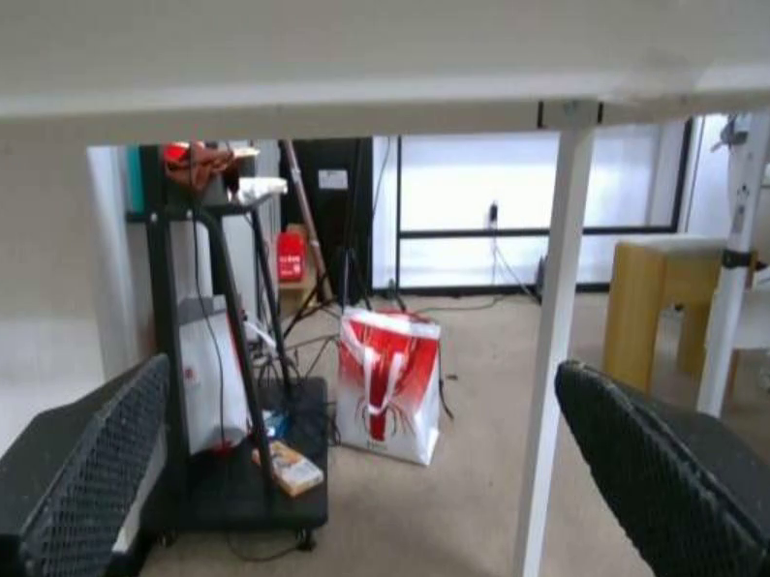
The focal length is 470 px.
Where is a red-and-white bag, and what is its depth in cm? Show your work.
Location: (387, 349)
Opposite edges: (338, 384), (438, 388)
Span in the image = √((438 − 338)² + (388 − 384)²) = 100 px
Actual span ≈ 28.8 cm
Depth = focal length × actual span / span in the image = 470 × 28.8 / 100 = 135.4 cm
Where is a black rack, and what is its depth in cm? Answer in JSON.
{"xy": [207, 492], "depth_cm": 110.6}
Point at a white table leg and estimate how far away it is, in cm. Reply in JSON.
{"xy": [575, 148], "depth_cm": 68.9}
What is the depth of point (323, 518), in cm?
103.9
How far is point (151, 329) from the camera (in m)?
1.127
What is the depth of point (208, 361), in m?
1.127
